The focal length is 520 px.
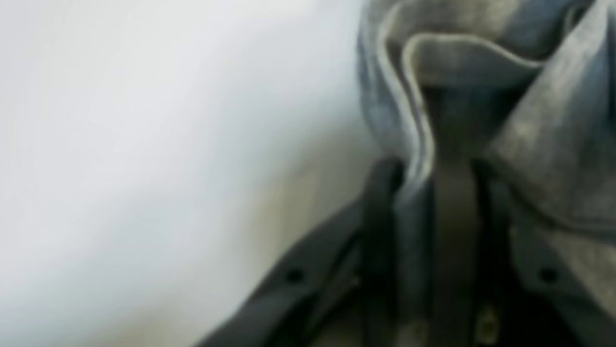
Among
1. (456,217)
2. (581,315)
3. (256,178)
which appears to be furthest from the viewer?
(256,178)

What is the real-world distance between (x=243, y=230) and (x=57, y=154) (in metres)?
0.042

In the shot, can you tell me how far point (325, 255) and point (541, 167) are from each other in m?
0.059

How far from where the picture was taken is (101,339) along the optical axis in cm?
11.3

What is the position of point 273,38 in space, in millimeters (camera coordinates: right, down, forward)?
(-7, -33, 137)

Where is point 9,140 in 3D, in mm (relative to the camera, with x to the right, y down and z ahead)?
(-61, -6, 128)

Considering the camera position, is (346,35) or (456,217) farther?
(346,35)

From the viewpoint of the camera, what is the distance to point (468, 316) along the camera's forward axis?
0.090m

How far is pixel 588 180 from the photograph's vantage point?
0.385 feet

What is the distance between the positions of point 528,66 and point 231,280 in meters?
0.085

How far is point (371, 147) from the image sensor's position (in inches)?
4.97

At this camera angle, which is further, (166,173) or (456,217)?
(166,173)

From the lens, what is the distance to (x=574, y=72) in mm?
117

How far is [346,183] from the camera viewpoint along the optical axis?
12.3 cm

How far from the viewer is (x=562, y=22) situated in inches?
5.11

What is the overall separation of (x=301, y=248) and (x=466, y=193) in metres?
0.032

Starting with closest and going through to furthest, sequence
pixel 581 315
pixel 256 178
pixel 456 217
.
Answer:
pixel 581 315, pixel 456 217, pixel 256 178

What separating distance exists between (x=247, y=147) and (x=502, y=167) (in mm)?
58

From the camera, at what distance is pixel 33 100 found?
0.429 ft

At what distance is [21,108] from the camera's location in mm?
130

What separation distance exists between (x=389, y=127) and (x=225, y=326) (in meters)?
0.062

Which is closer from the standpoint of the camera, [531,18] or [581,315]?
[581,315]

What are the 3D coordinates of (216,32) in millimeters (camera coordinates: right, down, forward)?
(-20, -33, 137)
